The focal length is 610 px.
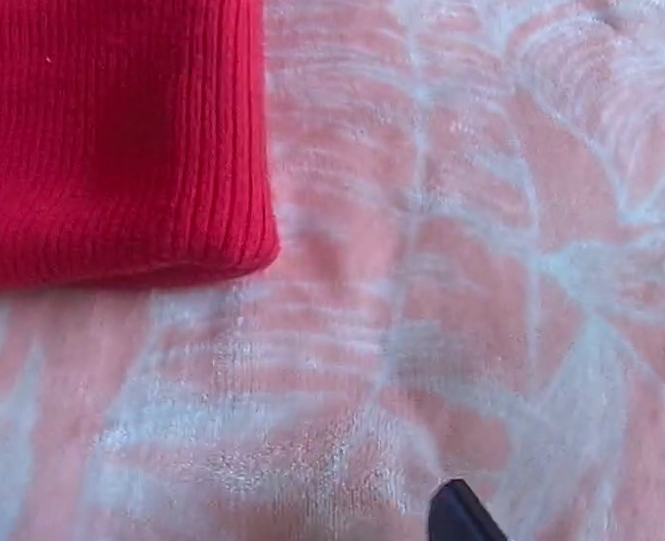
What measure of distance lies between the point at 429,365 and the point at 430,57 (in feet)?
0.344

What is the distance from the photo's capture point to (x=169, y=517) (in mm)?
133

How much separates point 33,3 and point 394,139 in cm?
13.6

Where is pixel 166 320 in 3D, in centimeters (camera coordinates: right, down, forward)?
(-4.5, 1.4, 15.9)

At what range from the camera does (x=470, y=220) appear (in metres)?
0.164

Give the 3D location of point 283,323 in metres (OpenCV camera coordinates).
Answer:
(-0.013, 0.014, 0.156)

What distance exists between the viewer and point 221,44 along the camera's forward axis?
6.43 inches

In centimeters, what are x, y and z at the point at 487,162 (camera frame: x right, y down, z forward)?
(4.6, -3.2, 17.2)

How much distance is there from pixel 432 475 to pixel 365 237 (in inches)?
2.57

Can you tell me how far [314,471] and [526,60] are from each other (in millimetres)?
146

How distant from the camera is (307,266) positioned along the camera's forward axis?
0.533ft

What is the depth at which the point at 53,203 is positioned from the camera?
160 millimetres

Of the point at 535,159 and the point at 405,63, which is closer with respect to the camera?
the point at 535,159

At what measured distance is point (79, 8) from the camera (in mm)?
179

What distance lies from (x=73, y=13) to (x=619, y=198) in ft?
0.597

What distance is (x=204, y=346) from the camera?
0.155m

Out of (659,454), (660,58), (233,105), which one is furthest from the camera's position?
(660,58)

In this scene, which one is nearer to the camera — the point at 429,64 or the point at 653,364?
the point at 653,364

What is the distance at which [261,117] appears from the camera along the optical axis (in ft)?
0.540

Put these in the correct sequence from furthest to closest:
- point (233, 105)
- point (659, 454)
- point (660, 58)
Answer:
point (660, 58), point (233, 105), point (659, 454)

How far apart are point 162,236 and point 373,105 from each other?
0.262 ft

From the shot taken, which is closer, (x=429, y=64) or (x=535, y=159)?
(x=535, y=159)

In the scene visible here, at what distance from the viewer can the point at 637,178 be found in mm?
163
